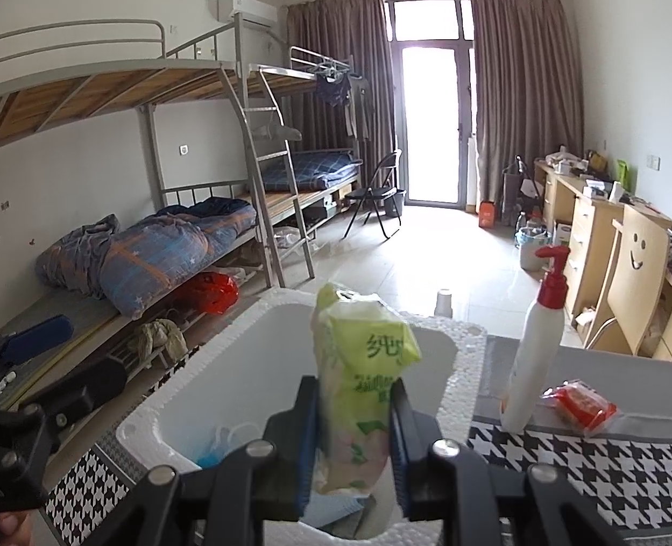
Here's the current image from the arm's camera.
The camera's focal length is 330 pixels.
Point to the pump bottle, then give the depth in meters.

column 534, row 355, 0.25 meters

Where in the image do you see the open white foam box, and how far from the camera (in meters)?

column 453, row 404, 0.15 meters

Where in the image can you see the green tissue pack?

column 359, row 393

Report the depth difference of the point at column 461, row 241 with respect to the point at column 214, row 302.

0.94 meters

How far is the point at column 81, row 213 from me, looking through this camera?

1.74 meters

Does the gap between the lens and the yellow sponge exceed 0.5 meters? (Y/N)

This photo doesn't show any yellow sponge.

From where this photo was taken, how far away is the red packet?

0.27 meters

